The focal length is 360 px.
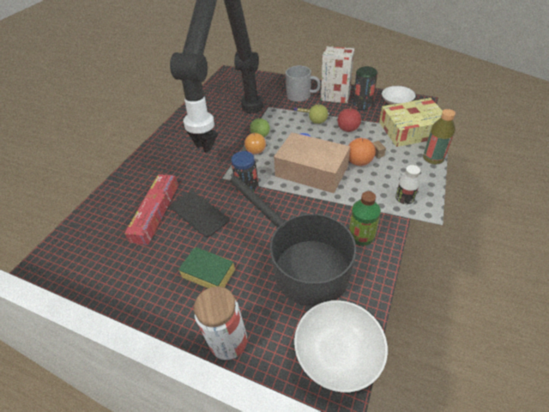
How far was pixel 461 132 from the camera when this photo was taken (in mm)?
2231

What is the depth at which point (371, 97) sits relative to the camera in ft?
3.80

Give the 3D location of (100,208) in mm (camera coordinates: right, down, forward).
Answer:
(-462, 6, 964)

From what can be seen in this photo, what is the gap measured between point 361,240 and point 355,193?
0.547 ft

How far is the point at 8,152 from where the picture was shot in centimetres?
239.0

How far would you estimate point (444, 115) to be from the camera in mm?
901

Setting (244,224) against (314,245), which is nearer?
(314,245)

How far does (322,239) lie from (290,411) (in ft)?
1.94

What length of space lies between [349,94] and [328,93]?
0.08 m

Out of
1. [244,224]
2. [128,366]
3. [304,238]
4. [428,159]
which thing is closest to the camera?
[128,366]

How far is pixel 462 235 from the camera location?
1.71m

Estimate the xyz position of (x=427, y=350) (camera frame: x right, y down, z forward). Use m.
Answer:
(0.579, 0.547, 1.370)

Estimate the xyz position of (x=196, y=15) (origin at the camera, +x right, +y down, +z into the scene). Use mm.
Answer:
(-170, -412, 787)

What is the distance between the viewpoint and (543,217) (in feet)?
5.76

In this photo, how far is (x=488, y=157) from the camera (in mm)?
2065

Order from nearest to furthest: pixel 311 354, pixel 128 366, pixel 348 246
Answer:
pixel 128 366, pixel 311 354, pixel 348 246

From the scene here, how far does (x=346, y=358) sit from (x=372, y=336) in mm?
64

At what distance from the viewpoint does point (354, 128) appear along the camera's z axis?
1.08 m

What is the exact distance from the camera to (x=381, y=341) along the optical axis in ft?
2.14

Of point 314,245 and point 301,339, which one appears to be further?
point 314,245

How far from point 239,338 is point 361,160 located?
56.5 cm

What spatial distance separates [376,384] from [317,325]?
0.78 m
